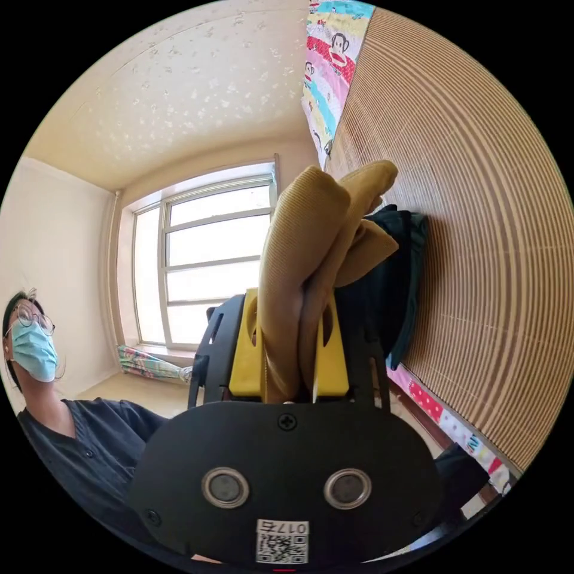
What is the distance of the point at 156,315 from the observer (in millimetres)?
1633

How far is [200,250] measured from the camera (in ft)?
5.31

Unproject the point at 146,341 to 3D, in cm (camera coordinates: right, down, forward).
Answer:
(-177.8, 61.1, 161.6)

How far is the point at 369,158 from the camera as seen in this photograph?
359 millimetres

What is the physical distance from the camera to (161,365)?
1309 mm

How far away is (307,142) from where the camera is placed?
47.55 inches

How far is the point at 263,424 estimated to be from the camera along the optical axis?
43 mm

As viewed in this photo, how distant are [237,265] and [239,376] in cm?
166.4

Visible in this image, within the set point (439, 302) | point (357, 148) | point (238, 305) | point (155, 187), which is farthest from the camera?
point (155, 187)

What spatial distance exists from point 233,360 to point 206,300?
70.11 inches

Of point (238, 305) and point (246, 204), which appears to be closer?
point (238, 305)

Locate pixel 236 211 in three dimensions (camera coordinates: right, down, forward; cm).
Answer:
(-54.6, -84.9, 160.3)

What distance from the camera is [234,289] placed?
5.373 feet

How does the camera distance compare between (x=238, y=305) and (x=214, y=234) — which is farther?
(x=214, y=234)

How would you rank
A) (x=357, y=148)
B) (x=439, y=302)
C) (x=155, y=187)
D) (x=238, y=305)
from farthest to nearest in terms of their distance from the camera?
1. (x=155, y=187)
2. (x=357, y=148)
3. (x=439, y=302)
4. (x=238, y=305)

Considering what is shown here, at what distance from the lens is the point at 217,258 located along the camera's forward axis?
162.2 cm

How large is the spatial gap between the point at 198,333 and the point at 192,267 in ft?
2.33

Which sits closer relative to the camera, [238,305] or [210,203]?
[238,305]

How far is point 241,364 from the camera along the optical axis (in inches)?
2.71

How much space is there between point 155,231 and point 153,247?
0.21 meters

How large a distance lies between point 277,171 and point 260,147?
370 mm

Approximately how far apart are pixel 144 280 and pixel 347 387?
7.803ft

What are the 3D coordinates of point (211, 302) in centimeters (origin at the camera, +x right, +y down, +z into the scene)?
(-80.1, 10.3, 164.0)
